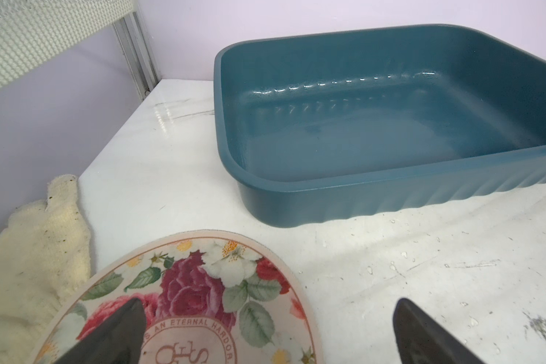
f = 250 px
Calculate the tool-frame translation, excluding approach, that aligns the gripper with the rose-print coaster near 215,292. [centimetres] 4.2 left / 6.4 down
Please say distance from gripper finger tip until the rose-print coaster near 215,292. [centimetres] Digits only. 9.8
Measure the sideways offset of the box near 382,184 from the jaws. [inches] 3.0 right
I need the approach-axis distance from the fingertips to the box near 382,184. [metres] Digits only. 0.088
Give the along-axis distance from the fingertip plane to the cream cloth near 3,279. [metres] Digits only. 0.067
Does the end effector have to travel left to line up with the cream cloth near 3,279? Yes.
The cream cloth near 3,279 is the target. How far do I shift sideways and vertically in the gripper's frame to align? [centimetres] 20.0 left / 6.0 down
